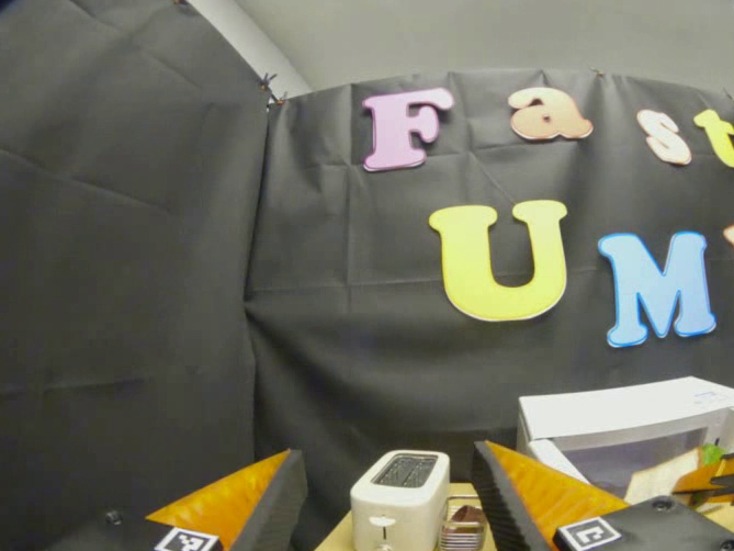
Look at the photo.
[request] Give me the difference in range between point (352, 397) and point (136, 404), the first being farther. Use m. Number only.
[reply] 0.285
[request] Measure the straight-line distance from point (329, 178) to point (534, 141). Use m. Number only.
[reply] 0.646
[request] How far from the camera would you say point (324, 78) is? Use m. Number only.
[reply] 2.478
[request] Distance of point (352, 397) relative to point (613, 393)? Use m. Number only.
[reply] 0.607
[request] What's farther from the viewpoint: point (162, 242) or point (329, 178)?
[reply] point (329, 178)
[request] Estimate the distance from the camera to point (534, 141). Use m. Number only.
[reply] 0.912
[request] Quick one: depth of point (613, 393)? Use m. Number only.
[reply] 0.560
